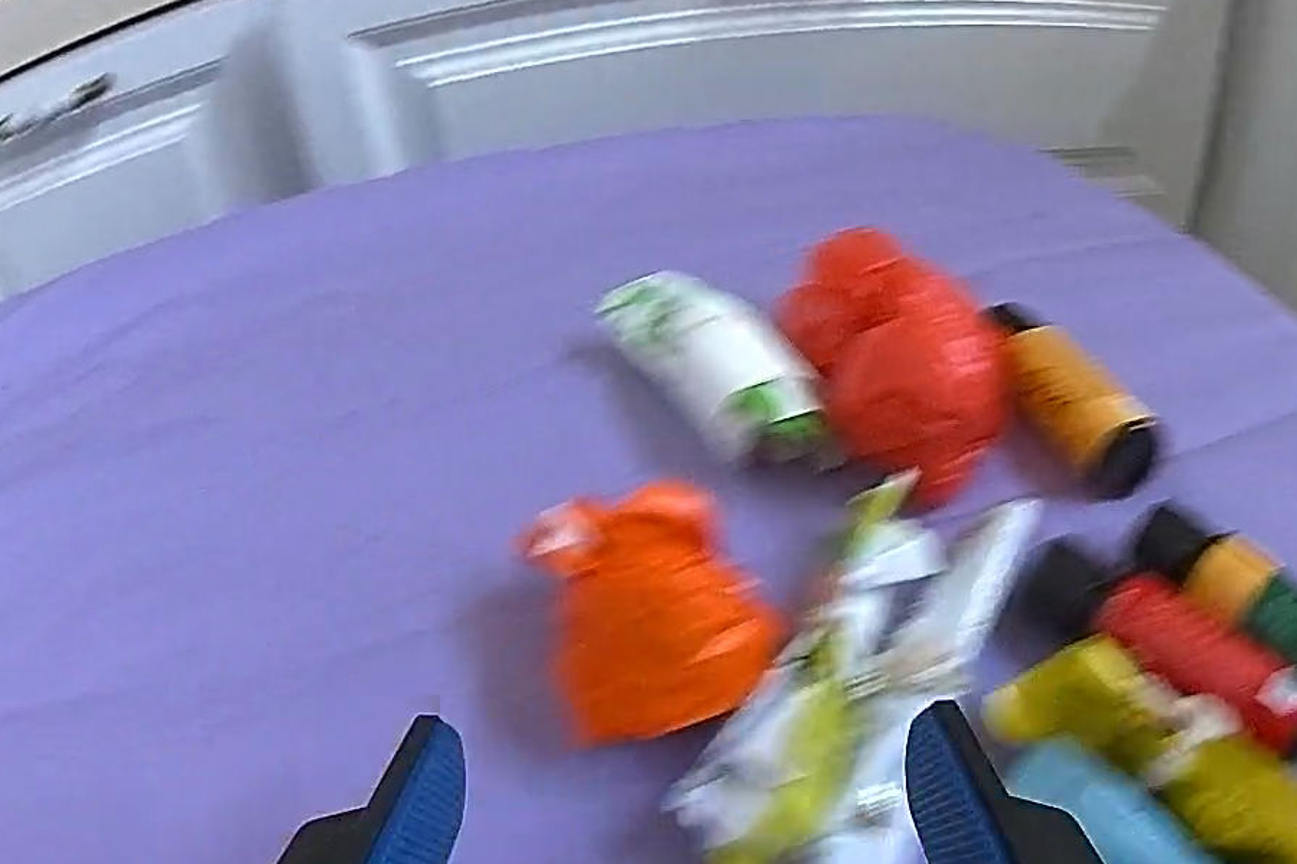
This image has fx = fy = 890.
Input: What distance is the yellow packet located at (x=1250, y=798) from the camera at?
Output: Approximately 12.2 centimetres.
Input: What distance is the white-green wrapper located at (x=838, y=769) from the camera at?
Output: Approximately 14.4 centimetres.
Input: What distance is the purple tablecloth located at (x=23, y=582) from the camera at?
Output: Approximately 21.5 centimetres.
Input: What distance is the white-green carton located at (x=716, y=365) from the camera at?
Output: Approximately 22.2 centimetres.
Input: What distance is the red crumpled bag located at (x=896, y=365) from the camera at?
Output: Approximately 19.7 centimetres.
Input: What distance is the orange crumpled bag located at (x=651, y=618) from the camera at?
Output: Approximately 15.1 centimetres.
